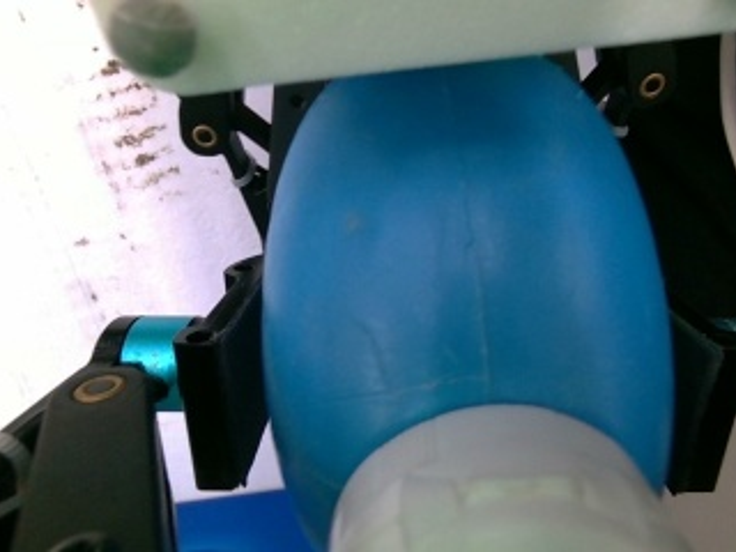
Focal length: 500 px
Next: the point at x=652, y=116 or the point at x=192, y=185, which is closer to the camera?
the point at x=192, y=185

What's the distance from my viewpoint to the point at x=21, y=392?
0.310 metres

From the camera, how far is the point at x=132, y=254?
0.279 metres

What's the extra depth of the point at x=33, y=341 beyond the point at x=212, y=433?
0.218 metres

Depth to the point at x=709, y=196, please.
0.338 metres

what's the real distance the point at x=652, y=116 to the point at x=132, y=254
0.356 metres

